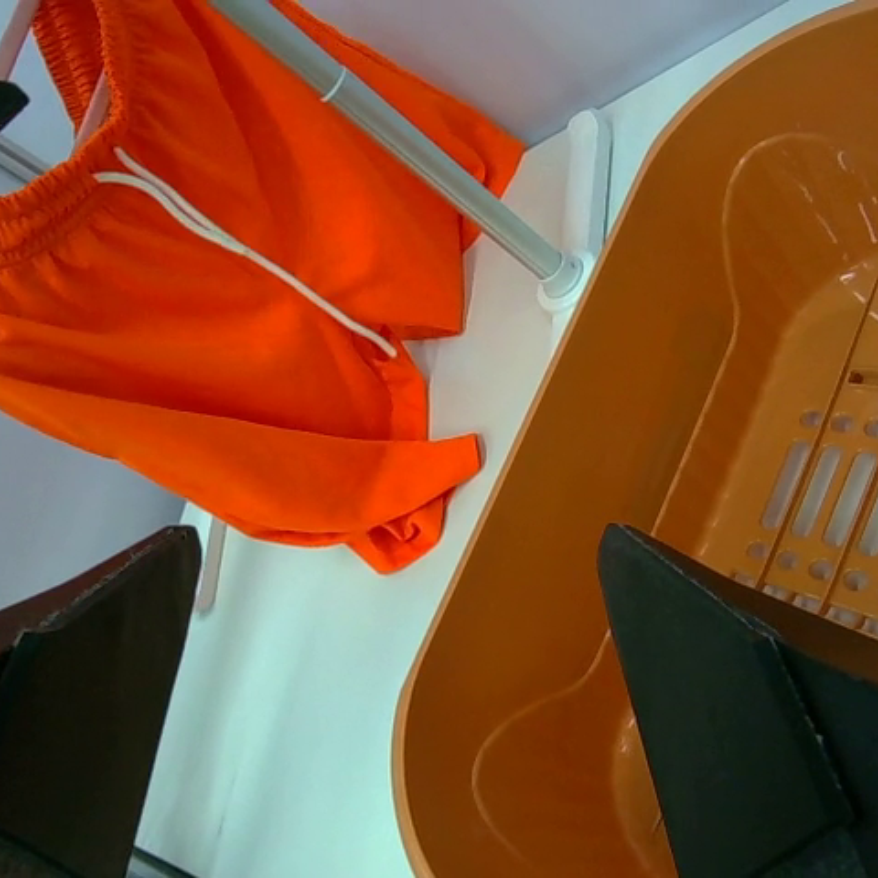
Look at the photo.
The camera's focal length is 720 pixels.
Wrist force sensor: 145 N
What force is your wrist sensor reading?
My wrist force sensor reads 145 N.
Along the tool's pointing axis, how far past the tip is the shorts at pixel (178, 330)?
308 millimetres.
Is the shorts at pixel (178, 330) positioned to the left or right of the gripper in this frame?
Left.
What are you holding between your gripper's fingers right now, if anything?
Nothing
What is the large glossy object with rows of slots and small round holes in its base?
A plastic basket
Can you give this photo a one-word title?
Laundry
